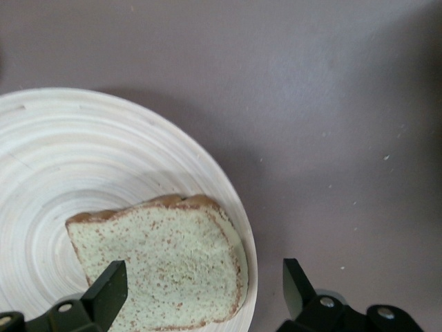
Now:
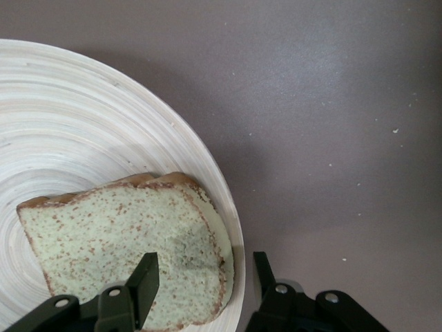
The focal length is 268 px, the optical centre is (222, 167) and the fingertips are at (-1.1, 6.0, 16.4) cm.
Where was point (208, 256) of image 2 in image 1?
[227, 265]
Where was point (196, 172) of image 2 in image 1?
[216, 194]
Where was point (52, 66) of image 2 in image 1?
[100, 108]
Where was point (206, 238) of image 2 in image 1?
[226, 251]
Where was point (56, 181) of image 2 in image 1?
[96, 199]
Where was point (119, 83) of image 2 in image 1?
[154, 122]
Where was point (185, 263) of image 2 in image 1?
[208, 271]
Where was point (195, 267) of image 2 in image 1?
[216, 274]
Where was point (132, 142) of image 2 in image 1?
[163, 168]
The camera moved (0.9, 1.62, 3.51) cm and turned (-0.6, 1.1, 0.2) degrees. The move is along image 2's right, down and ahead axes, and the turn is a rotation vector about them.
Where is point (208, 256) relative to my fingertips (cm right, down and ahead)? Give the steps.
Same point in image 1: (227, 265)
Lens distortion: small
Corrected for the turn = (227, 265) rotated by (0.6, -1.1, -0.2) degrees = (222, 262)
Shift in x = 222 - 208 = 14 px
Pixels from centre = 222 - 222 = 0 px
Depth = (focal length * move right - pixels from centre * move ahead) / shift = (268 * 0.9 - 0 * 3.51) / 14 = (241.2 - 0) / 14 = 241.2 / 14 = 17.2 cm
Right of the camera = (x - centre x) * depth / focal length = (208 - 222) * 17.2 / 268 = -0.9 cm
Down from the camera = (y - centre y) * depth / focal length = (256 - 167) * 17.2 / 268 = 5.7 cm
Offset = (right, down, depth) - fingertips = (-0.9, 5.7, 17.2) - (-1.1, 6.0, 16.4) = (0.2, -0.3, 0.8) cm
Between the fingers? maybe
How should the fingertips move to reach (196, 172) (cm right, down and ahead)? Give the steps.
Same point in image 1: (216, 194)
Lens distortion: small
Corrected for the turn = (216, 194) rotated by (0.6, -1.1, -0.2) degrees = (211, 191)
Shift in y = 191 - 172 = 19 px
Pixels from centre = 191 - 167 = 24 px
Depth = (focal length * move down - pixels from centre * move ahead) / shift = (268 * 1.62 - 24 * 3.51) / 19 = (434.16 - 84.24) / 19 = 349.92 / 19 = 18.4 cm
Right of the camera = (x - centre x) * depth / focal length = (196 - 222) * 18.4 / 268 = -1.8 cm
Down from the camera = (y - centre y) * depth / focal length = (172 - 167) * 18.4 / 268 = 0.3 cm
Offset = (right, down, depth) - fingertips = (-1.8, 0.3, 18.4) - (-1.1, 6.0, 16.4) = (-0.7, -5.7, 2.0) cm
Between the fingers? no
